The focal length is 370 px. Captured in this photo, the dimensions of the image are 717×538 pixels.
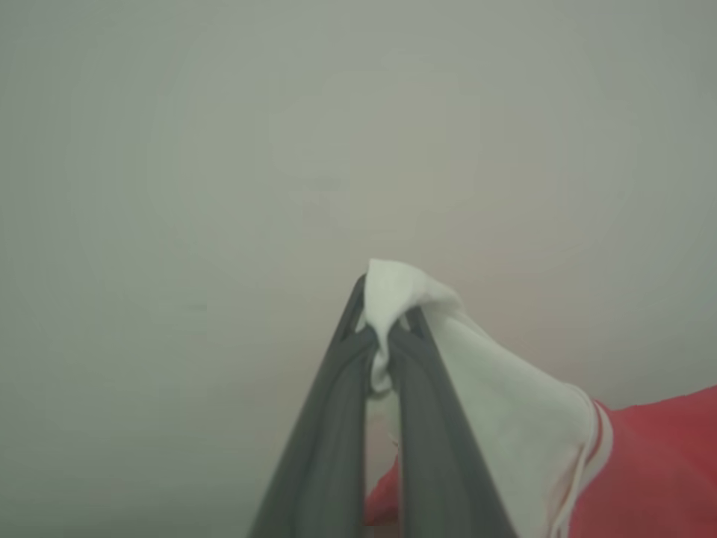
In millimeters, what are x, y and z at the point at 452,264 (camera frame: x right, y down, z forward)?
(102, -5, 390)

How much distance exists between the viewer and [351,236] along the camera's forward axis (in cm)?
37.0

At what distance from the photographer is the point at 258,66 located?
321 millimetres

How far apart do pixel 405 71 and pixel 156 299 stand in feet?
1.058

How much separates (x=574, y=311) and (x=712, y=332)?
0.820ft

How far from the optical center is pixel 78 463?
41.7cm

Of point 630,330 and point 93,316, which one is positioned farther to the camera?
point 630,330

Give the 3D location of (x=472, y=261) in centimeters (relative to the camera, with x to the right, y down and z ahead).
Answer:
(12.5, -0.9, 39.2)

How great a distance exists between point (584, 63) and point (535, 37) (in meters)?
0.063

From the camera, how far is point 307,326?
39.3 cm

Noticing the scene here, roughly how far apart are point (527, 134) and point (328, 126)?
0.675ft

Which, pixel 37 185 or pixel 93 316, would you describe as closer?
pixel 37 185

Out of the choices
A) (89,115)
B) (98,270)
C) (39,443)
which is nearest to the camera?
(89,115)

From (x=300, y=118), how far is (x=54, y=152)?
0.686 ft

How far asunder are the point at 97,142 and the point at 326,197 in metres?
0.198

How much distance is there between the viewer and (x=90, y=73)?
309mm

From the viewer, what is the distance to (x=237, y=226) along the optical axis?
14.03 inches

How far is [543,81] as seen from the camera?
351mm

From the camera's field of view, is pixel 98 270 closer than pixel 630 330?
Yes

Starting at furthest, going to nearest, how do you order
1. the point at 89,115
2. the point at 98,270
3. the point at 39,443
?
the point at 39,443
the point at 98,270
the point at 89,115

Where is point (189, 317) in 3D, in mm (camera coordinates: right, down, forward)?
(-166, 48, 379)

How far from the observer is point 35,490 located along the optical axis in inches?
16.41

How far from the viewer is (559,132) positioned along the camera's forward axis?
14.39 inches
